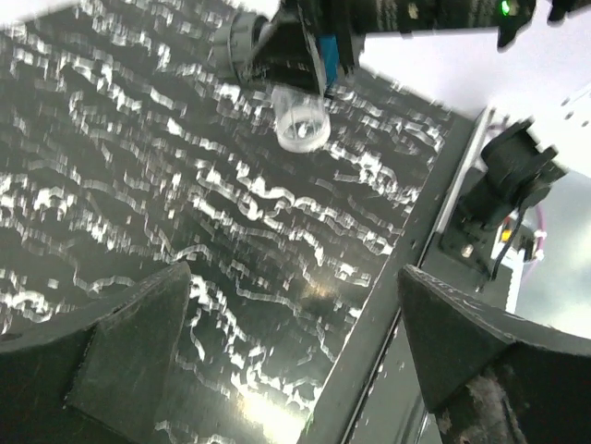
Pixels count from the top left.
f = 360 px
Input: How much depth separates the pipe fitting at x=242, y=44 from point x=448, y=189 (cm)? Use a full sentence.
Output: From the camera, point x=448, y=189 is more distant than the pipe fitting at x=242, y=44 by 28.1 cm.
Input: How far does the camera sit from point x=188, y=341 (cm)? Use a full sentence.
Output: From where the picture was taken, point x=188, y=341 is about 36.2 cm away.
Input: Tell me the distance from the viewpoint to point x=145, y=403. In cm, please. Use a full sentence.
Output: In camera coordinates, point x=145, y=403 has a depth of 10.8 cm.
Input: Tell me how far into the scene point x=136, y=148 sits, measured from the camera. In cm, please. Use a full sentence.
Output: Along the camera's viewing axis, point x=136, y=148 is 49.0 cm out.
Input: Which is at less depth: point x=452, y=100 or point x=299, y=370? Use a full sentence.
Output: From the camera's viewpoint, the closer of point x=452, y=100 and point x=299, y=370 is point x=299, y=370.
